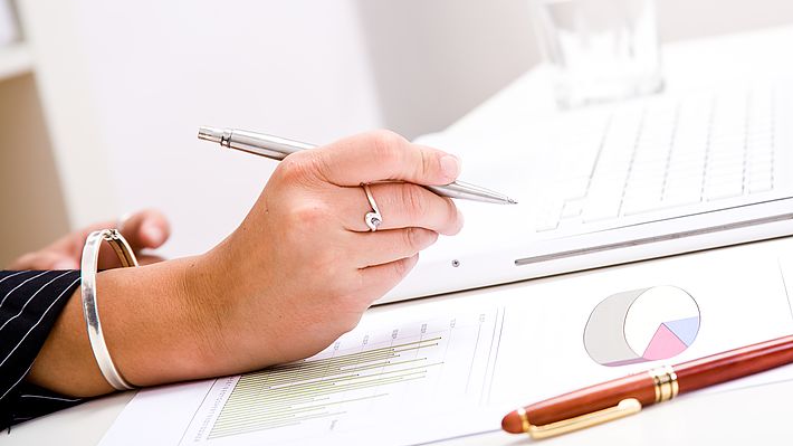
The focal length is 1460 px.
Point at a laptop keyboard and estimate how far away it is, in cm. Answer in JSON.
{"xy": [661, 158], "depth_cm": 66.7}
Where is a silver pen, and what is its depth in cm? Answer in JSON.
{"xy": [296, 145], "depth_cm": 56.2}
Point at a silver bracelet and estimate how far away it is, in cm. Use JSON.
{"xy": [92, 300], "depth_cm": 55.5}
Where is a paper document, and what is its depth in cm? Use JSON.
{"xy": [481, 366], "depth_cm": 52.3}
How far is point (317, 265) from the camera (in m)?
0.537
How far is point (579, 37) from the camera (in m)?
0.899
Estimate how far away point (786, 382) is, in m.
0.478
